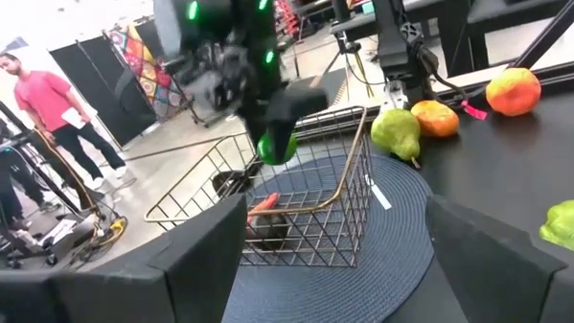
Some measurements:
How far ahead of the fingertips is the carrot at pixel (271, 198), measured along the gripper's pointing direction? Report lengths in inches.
Around 15.2 inches.
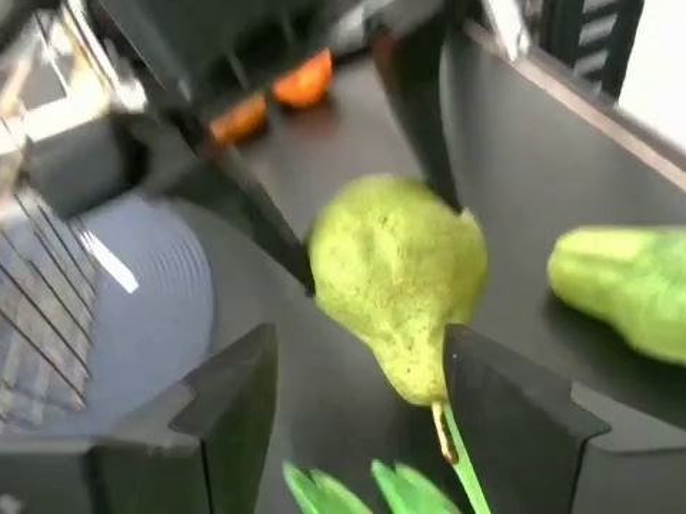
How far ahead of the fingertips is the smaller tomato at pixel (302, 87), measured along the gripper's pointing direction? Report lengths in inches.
Around 16.0 inches.
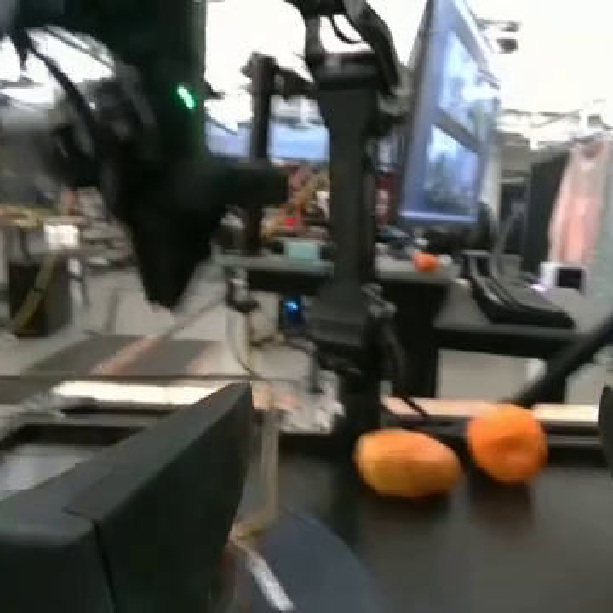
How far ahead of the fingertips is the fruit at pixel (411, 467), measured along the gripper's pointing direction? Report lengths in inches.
Around 12.7 inches.
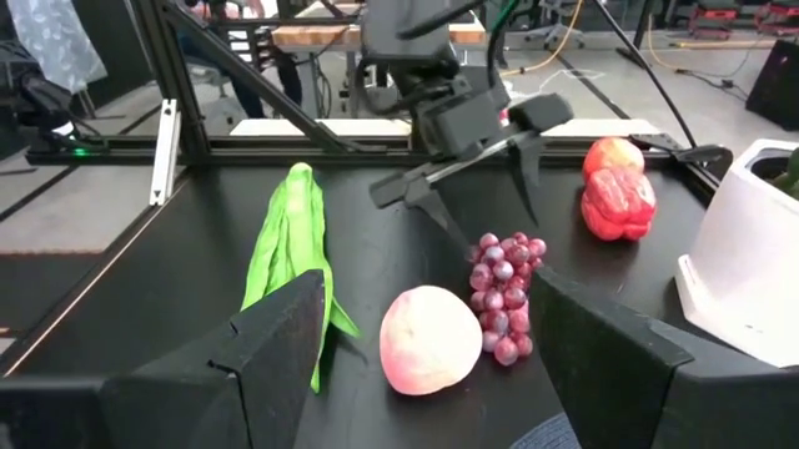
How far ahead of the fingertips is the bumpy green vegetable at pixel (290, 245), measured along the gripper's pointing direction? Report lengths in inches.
Around 10.4 inches.
